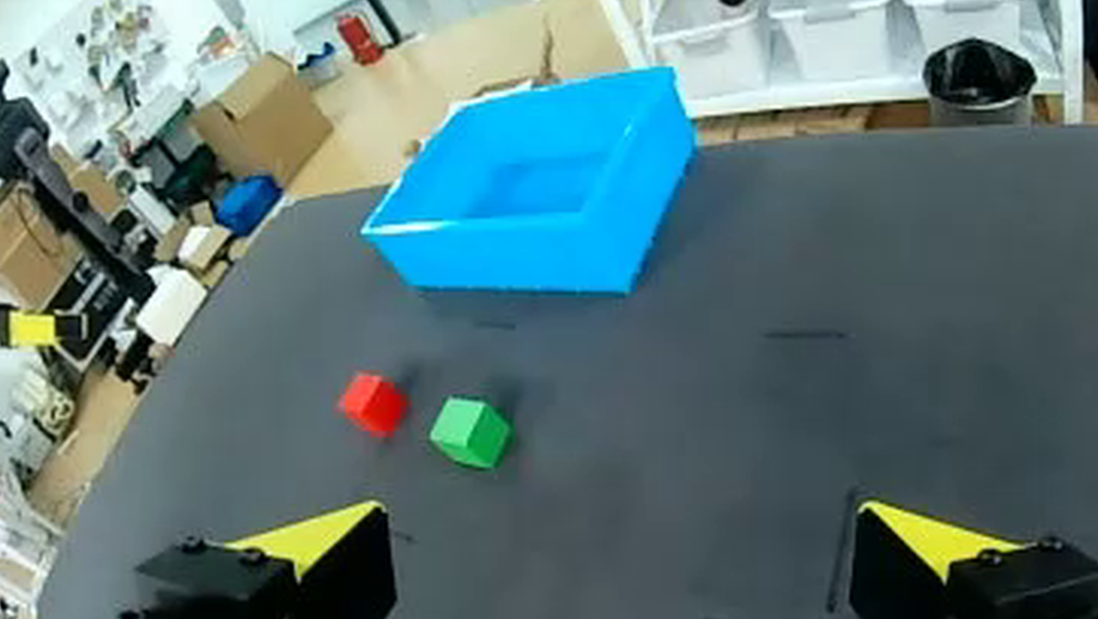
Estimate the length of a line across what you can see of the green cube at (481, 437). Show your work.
Actual size: about 4.5 cm
Endpoints: (438, 416), (506, 450)
Size in pixels = sqrt((506 - 438)^2 + (450 - 416)^2) = 76 px
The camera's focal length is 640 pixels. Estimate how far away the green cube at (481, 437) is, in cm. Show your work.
Depth = focal length * actual size / size in pixels = 640 * 4.5 / 76 = 37.9 cm
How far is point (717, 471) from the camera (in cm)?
30.5
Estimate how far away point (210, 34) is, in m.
3.47
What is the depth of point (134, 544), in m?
0.44
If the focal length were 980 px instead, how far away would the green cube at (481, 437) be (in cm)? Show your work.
Depth = focal length * actual size / size in pixels = 980 * 4.5 / 76 = 58.0 cm
